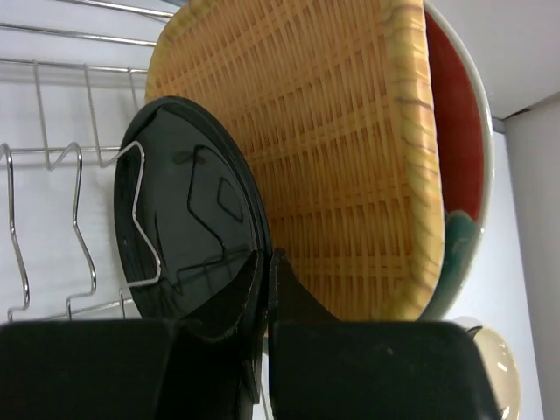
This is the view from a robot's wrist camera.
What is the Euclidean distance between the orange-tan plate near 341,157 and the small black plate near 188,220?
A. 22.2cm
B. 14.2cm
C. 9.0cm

C

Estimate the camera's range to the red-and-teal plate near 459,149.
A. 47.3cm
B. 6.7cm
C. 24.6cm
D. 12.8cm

D

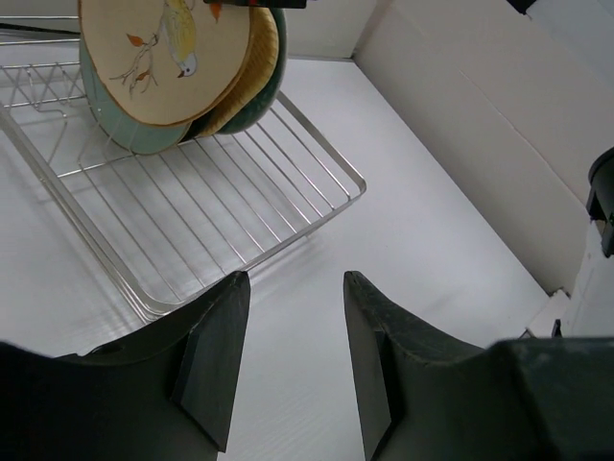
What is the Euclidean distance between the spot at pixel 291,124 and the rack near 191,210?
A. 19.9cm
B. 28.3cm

B

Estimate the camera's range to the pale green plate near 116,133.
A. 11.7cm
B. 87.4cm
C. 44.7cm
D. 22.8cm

C

